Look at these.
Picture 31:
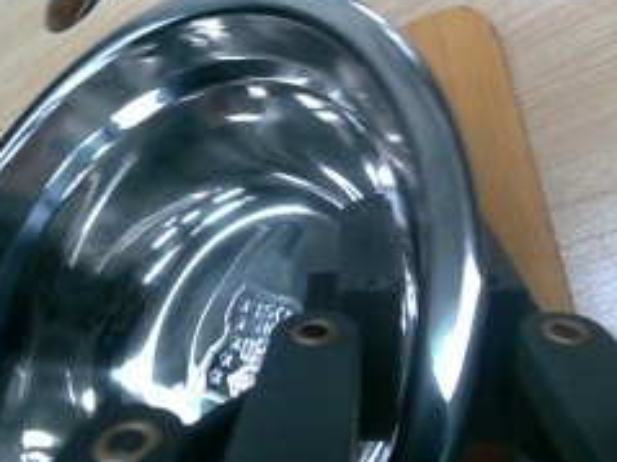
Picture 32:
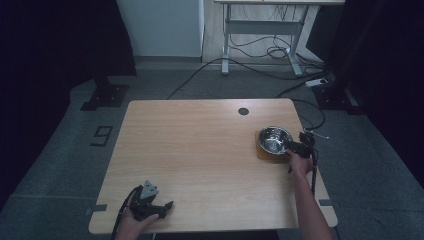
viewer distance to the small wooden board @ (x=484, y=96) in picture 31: 5.1 in.
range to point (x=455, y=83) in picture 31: 5.3 in.
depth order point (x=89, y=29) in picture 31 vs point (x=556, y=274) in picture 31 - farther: Point (x=89, y=29) in picture 31.
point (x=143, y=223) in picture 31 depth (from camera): 5.7 in.
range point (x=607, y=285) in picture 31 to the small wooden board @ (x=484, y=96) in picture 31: 2.1 in.
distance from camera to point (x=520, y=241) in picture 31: 4.4 in.
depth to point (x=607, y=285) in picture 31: 4.0 in.
